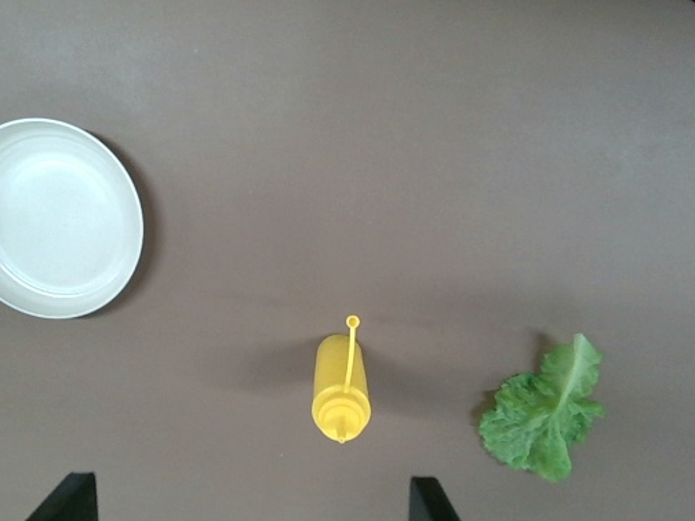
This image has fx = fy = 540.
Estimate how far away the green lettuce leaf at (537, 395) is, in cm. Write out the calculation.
True size: about 10.2 cm
Opposite edges: (508, 379), (591, 427)
Size in pixels = sqrt((591 - 508)^2 + (427 - 379)^2) = 96 px
Depth = focal length * true size / size in pixels = 540 * 10.2 / 96 = 57.4 cm
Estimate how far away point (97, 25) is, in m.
0.506
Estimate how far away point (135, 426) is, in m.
0.606
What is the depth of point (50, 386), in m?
0.600
